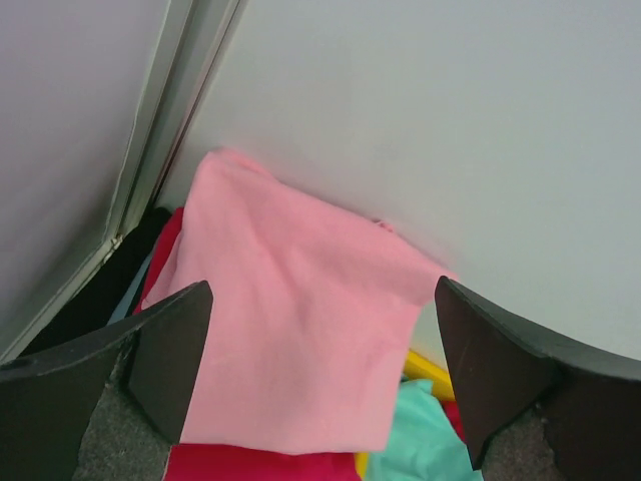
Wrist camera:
Distance from the fingertips to the soft light pink cotton t-shirt seen at (322, 291): 181 mm.
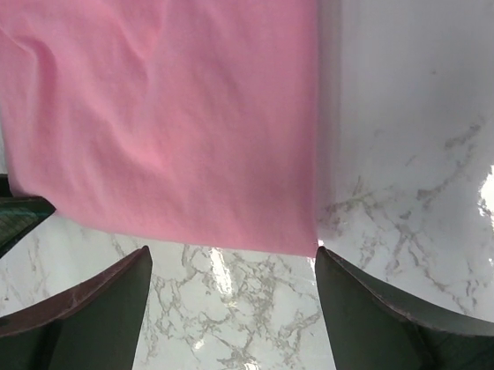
Distance from the fingertips to the soft light pink cotton t-shirt seen at (159, 115): 92 mm.
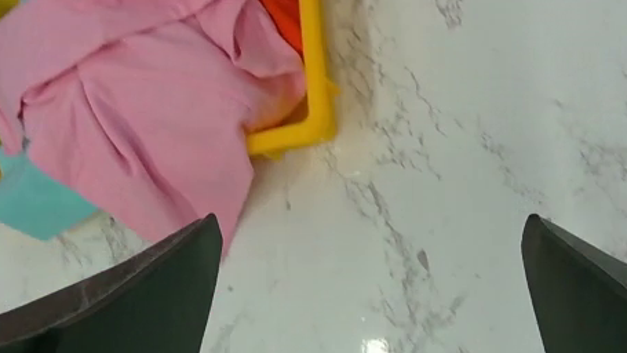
Distance from the fingertips to the pink cloth seen at (135, 71): 321 mm.
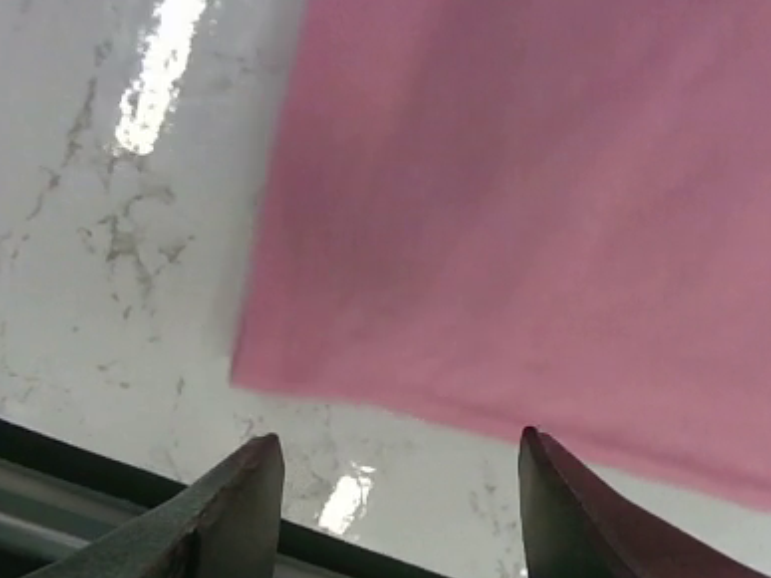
Distance from the fingertips to the pink cloth seen at (652, 162): 79 mm.
